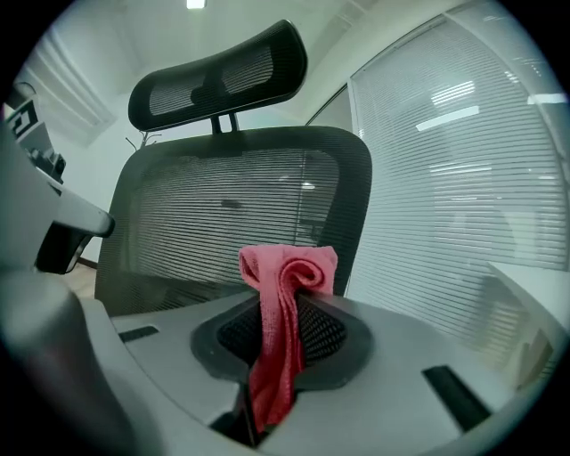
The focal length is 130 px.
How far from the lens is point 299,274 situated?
0.094 m

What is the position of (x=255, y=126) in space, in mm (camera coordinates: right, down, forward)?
(-405, -1248, 1463)

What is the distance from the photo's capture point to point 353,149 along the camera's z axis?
0.162m

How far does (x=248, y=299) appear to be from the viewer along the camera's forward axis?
8.2 cm

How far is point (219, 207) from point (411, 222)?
2.598 ft

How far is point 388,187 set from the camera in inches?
25.59

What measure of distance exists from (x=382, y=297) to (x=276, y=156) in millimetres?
857

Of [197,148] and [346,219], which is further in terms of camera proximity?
[197,148]

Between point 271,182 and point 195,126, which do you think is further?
point 195,126

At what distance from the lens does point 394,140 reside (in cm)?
59.3

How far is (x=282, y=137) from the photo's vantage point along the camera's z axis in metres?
0.198

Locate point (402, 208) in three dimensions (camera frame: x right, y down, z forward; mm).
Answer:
(601, -80, 575)

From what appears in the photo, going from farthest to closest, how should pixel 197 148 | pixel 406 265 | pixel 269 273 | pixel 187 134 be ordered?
pixel 187 134
pixel 406 265
pixel 197 148
pixel 269 273

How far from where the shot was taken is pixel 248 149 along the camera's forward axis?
20.5 centimetres

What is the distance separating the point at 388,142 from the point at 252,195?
0.927 m

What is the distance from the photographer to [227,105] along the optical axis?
16.1 centimetres

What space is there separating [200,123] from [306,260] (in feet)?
6.454
